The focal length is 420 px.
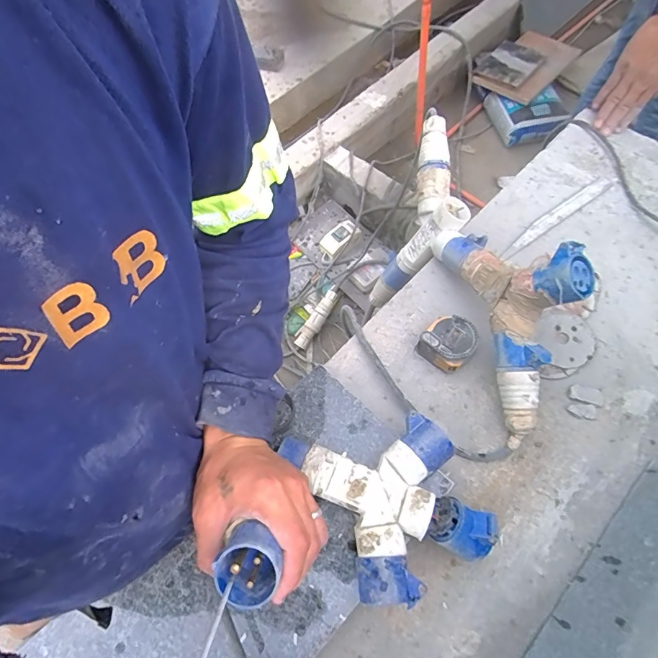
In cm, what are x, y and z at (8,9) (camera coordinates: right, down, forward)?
(-10.9, -10.9, 14.3)

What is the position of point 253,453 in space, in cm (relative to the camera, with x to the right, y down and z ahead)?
(-6.0, 10.0, 33.6)

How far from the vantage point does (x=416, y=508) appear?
16.76 inches

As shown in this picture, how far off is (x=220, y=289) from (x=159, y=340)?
128 millimetres

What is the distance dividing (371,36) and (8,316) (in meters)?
2.18

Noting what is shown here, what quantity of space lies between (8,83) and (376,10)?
225.5cm

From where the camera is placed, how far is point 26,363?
191mm

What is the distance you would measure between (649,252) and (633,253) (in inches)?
0.93

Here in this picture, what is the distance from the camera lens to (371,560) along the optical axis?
16.21 inches

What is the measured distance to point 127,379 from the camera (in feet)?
0.81

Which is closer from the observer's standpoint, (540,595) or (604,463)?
(540,595)

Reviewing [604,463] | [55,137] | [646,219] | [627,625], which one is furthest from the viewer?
[646,219]

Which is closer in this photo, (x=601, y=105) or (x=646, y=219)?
(x=646, y=219)

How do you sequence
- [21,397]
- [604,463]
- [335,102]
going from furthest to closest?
[335,102] > [604,463] > [21,397]

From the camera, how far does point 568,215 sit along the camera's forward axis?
668 millimetres

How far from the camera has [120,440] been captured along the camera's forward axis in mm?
264

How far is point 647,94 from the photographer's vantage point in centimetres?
69.1

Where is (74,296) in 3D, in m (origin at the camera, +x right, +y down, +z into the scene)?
(-0.116, -0.015, 0.192)

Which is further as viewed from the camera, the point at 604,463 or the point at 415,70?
the point at 415,70

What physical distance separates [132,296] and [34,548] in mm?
163

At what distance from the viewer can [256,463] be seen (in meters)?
0.32

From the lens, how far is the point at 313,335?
1.36m

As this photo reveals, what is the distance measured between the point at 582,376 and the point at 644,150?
1.450 feet
